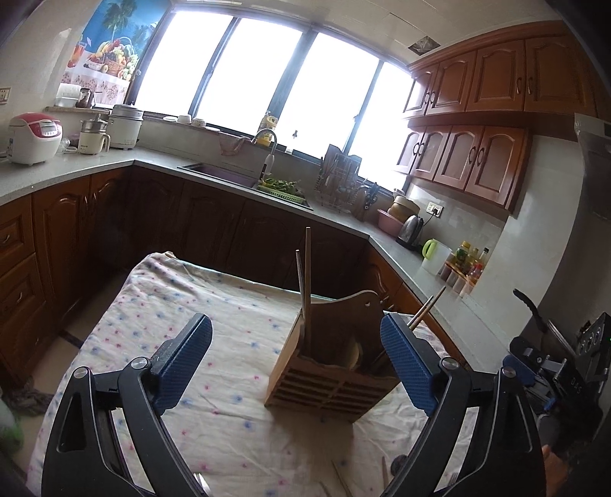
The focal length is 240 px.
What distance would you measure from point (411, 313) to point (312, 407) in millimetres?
666

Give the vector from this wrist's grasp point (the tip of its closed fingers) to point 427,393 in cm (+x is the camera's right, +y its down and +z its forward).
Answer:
(4.8, 1.6, -6.8)

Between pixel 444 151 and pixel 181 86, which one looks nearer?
pixel 444 151

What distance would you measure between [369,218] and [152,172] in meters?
1.506

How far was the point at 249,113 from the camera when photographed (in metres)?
1.653

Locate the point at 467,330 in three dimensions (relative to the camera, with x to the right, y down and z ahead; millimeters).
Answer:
(571, 263, 587)

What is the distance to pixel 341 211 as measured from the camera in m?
1.657

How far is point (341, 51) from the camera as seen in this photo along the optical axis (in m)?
1.456

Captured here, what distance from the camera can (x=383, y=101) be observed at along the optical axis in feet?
5.439

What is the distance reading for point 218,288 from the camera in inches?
18.52

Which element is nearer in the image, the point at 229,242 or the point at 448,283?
the point at 448,283

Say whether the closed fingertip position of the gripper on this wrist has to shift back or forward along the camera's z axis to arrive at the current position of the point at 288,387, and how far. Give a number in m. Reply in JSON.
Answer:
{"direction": "forward", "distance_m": 0.119}

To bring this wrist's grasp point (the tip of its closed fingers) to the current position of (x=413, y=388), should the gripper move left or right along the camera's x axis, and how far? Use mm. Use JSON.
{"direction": "right", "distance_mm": 47}

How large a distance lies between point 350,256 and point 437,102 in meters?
1.185

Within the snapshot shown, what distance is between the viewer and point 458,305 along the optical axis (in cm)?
78.2

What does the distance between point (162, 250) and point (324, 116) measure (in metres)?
1.571

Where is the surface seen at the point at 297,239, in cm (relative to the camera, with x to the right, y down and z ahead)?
(1.8, -6.2, 129.1)

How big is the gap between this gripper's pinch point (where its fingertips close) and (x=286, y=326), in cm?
32.8

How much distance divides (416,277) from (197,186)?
1.140 m

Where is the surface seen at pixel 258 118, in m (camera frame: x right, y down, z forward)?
(-0.286, -1.065, 1.672)

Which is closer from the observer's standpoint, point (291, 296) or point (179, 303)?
point (179, 303)

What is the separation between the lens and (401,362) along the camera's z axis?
0.287ft

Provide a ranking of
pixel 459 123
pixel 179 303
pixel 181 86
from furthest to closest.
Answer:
pixel 181 86, pixel 459 123, pixel 179 303

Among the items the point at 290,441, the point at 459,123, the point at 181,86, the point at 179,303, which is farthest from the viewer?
the point at 181,86

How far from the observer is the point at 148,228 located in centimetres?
120.0

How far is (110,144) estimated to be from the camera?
1077 mm

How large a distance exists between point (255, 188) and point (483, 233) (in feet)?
4.513
